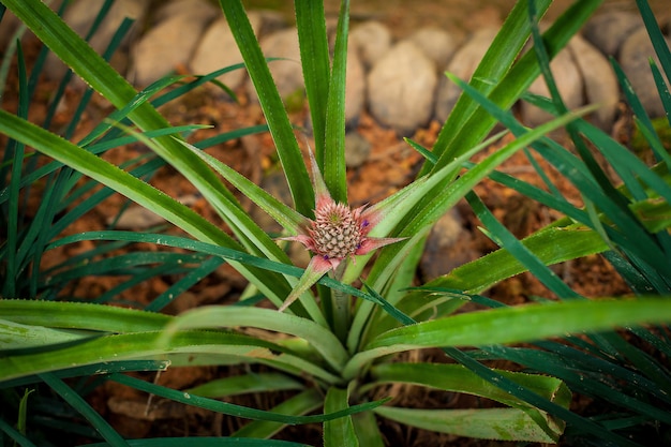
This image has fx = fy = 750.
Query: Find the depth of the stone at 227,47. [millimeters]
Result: The camera is 1302 millimeters from the stone at 227,47.
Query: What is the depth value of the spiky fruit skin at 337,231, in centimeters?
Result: The camera is 71.7 centimeters from the spiky fruit skin at 337,231.
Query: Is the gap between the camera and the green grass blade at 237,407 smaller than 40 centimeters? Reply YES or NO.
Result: NO.
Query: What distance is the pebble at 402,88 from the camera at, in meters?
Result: That's 1.243 meters.
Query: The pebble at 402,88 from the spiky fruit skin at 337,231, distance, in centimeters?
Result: I'd say 58.5 centimeters.
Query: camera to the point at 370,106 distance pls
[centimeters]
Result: About 127.7 centimeters from the camera.
